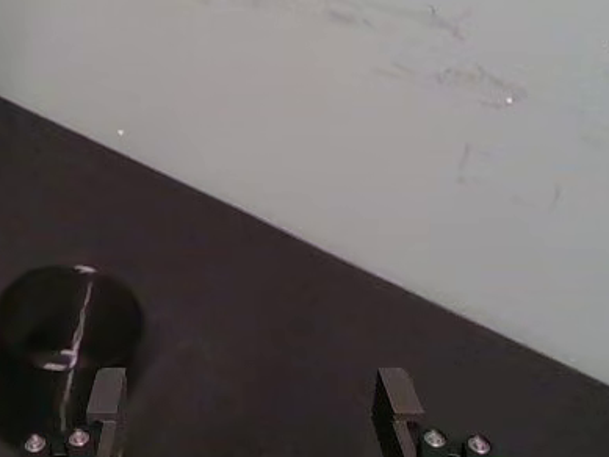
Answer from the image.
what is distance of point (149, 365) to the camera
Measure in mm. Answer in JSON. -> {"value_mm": 330}
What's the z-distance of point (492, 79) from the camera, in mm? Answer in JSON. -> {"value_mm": 400}
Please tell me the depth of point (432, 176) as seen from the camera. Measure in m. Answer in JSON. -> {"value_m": 0.441}
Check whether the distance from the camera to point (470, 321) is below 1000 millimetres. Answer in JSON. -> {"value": true}
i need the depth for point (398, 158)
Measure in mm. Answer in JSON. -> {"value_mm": 442}
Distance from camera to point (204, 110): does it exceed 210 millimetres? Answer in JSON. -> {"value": true}
